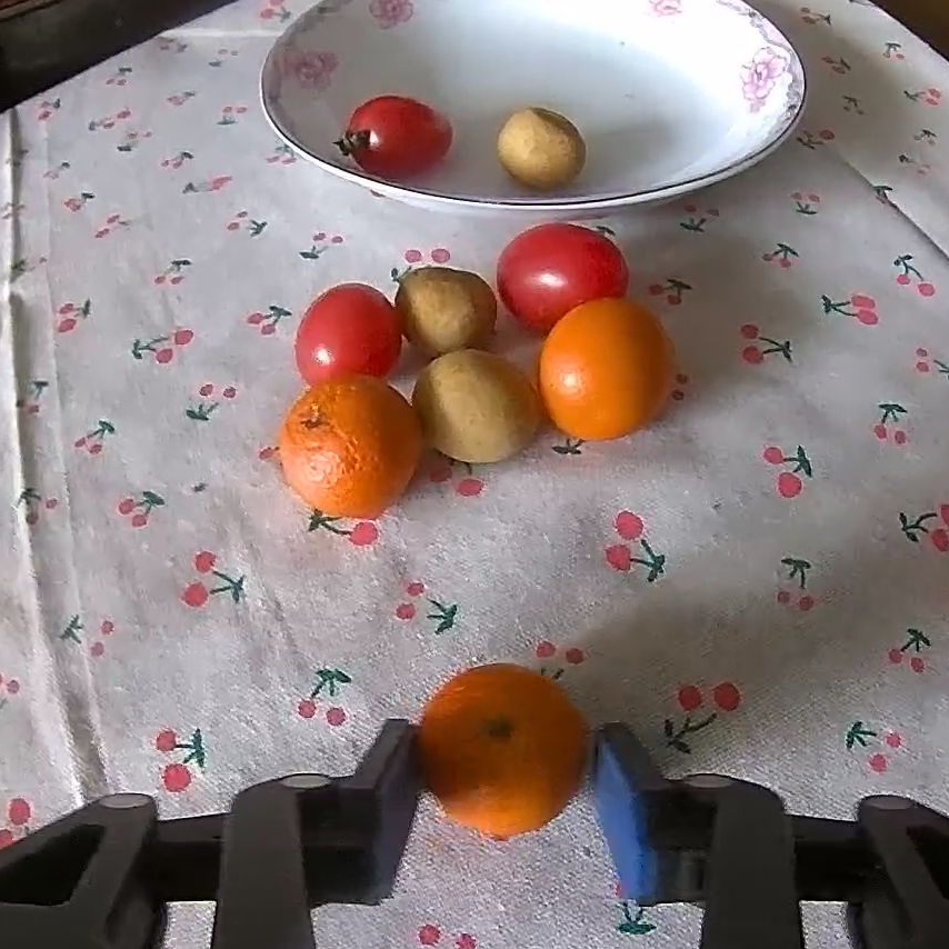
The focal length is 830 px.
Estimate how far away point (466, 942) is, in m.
0.148
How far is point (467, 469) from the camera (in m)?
0.198
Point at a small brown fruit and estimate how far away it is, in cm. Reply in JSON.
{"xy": [541, 146], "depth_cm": 21.9}
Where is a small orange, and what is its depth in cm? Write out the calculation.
Pixel: (502, 750)
Endpoints: (449, 679), (554, 818)
Size in the image = sqrt((554 - 449)^2 + (818 - 679)^2) = 174 px
Physical size: about 3.0 cm
Distance = focal length * physical size / size in the image = 830 * 3.0 / 174 = 14.3 cm
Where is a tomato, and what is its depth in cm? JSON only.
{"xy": [397, 133], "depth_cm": 22.0}
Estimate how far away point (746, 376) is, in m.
0.211
